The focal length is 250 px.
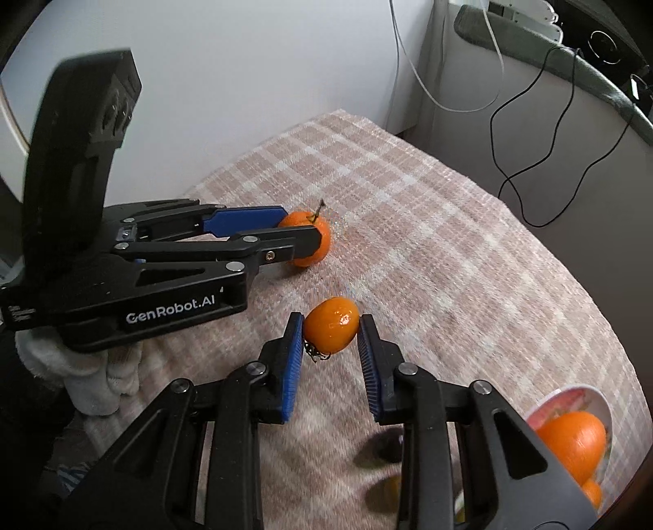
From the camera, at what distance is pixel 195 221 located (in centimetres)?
14.2

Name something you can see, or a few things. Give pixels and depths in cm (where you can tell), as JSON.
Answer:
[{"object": "white bowl", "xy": [571, 398]}, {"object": "smaller orange", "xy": [332, 324], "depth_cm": 10.8}, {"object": "large orange", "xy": [571, 442]}]

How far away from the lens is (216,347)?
0.494 ft

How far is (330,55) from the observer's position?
25.3 centimetres

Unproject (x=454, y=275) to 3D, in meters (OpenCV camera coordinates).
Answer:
(0.095, 0.013, 0.171)

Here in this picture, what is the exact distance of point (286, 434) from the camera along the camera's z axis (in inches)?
4.79

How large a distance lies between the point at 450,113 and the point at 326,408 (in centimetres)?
53.3

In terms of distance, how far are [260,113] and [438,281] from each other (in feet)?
0.865

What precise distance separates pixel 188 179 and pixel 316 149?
0.151 m

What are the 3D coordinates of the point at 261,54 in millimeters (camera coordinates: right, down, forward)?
(-72, -221, 201)

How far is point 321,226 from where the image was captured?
160 mm

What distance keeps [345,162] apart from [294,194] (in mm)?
63

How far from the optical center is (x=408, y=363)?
79 millimetres

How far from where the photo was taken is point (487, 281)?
16.7 cm

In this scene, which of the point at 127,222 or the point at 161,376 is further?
the point at 161,376

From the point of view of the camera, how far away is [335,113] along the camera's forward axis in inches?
11.53

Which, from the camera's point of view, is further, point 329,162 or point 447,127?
point 447,127

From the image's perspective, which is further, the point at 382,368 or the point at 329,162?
the point at 329,162
